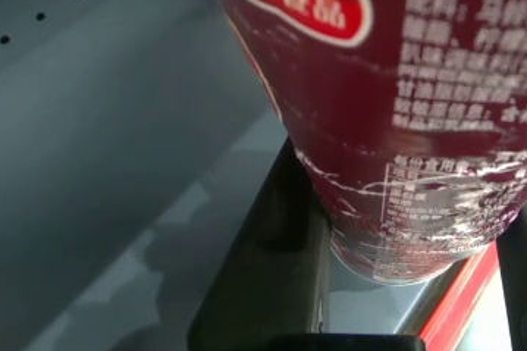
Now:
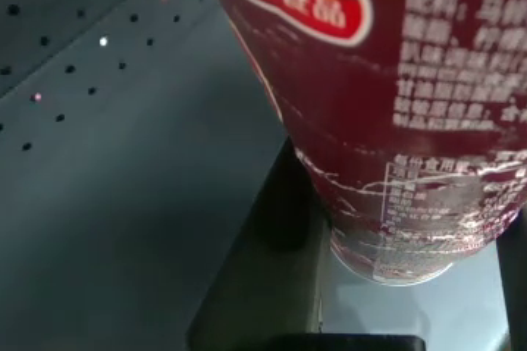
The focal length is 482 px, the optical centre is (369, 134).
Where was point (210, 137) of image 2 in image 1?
[130, 90]
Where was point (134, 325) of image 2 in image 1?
[28, 273]
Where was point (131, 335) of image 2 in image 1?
[24, 284]
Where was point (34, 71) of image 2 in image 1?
out of view
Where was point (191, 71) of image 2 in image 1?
[115, 27]
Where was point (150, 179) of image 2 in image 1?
[61, 129]
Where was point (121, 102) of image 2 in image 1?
[37, 54]
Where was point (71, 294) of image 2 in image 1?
out of view
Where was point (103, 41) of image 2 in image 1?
out of view
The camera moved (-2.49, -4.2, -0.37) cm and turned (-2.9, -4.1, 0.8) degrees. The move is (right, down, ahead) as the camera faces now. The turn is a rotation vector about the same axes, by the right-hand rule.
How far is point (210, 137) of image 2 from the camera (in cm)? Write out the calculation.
Same point in image 1: (130, 90)
Lens distortion: small
With the camera's turn undone = (130, 90) rotated by (2.9, 4.1, -0.8) degrees = (170, 70)
Disparity in y = 70 - 137 = -67 px
Pixels from centre = 70 - 134 = -64 px
Depth = (focal length * move down - pixels from centre * move ahead) / disparity = (482 * (-4.2) - (-64) * (-0.37)) / (-67) = (-2024.4 - 23.68) / (-67) = -2048.08 / (-67) = 30.6 cm
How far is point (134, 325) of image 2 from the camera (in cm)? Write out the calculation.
Same point in image 1: (28, 273)
Lens distortion: small
With the camera's turn undone = (28, 273) rotated by (2.9, 4.1, -0.8) degrees = (83, 245)
Disparity in y = 245 - 325 = -80 px
Pixels from centre = 245 - 134 = 111 px
Depth = (focal length * move down - pixels from centre * move ahead) / disparity = (482 * (-4.2) - 111 * (-0.37)) / (-80) = (-2024.4 - (-41.07)) / (-80) = -1983.33 / (-80) = 24.8 cm
